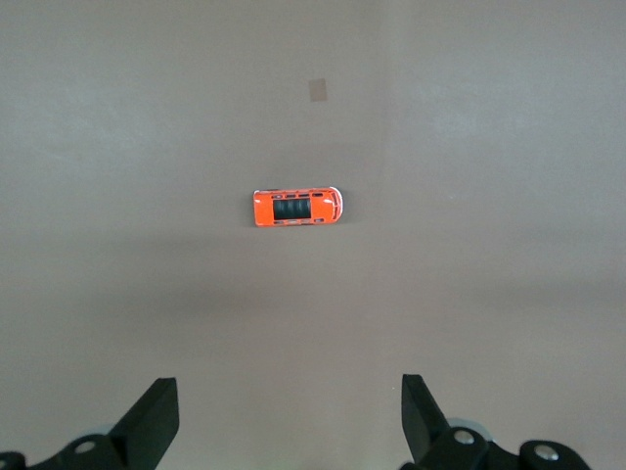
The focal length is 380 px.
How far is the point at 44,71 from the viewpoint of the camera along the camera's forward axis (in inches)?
20.35

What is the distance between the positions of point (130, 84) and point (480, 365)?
2.191 ft

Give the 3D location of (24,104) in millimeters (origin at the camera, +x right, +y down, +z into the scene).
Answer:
(-408, -189, 527)

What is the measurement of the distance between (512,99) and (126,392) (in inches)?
29.09

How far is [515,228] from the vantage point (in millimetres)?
551

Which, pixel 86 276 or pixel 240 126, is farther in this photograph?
pixel 86 276

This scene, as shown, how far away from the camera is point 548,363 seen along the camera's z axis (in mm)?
596

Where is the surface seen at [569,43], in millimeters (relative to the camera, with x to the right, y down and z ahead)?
(335, -258, 496)

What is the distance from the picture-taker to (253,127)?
52.8 centimetres

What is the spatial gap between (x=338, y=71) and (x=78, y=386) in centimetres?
64.2

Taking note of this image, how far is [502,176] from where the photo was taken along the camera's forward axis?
53.5cm

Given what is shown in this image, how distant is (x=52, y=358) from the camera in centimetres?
61.2

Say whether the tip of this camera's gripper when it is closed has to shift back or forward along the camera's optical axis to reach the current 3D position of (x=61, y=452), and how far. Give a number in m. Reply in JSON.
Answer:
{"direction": "back", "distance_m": 0.064}

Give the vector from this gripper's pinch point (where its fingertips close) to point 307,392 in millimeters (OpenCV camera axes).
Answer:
(-3, 187, 452)

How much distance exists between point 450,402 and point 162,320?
18.95 inches

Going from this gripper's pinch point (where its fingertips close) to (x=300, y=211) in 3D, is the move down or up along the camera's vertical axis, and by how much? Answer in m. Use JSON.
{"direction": "up", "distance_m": 0.100}

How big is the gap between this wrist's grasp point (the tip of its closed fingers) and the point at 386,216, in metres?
0.415

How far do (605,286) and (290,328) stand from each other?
1.582 ft

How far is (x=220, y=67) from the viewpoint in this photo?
1.677ft

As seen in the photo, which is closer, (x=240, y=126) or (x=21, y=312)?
(x=240, y=126)

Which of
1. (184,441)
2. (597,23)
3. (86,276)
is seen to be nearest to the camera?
(597,23)

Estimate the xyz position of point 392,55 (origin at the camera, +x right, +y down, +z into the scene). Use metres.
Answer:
(0.102, -0.246, 0.504)

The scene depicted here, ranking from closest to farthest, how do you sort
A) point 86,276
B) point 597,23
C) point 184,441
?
point 597,23
point 86,276
point 184,441

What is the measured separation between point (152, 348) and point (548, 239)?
0.631 metres

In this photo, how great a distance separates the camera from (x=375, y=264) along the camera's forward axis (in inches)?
22.35

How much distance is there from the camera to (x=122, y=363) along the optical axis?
61.1cm

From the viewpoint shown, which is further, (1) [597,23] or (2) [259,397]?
(2) [259,397]
